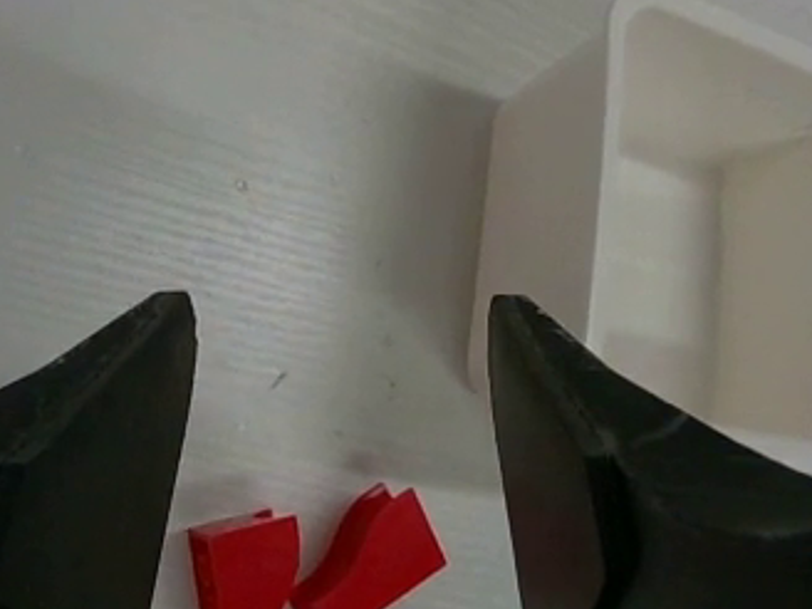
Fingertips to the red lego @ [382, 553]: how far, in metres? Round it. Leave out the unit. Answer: 0.08
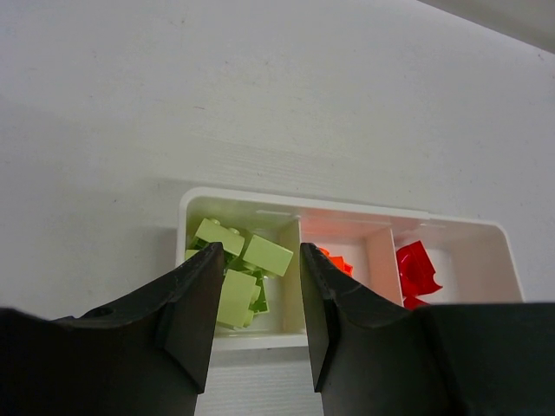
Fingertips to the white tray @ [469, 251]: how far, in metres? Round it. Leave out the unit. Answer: 0.27
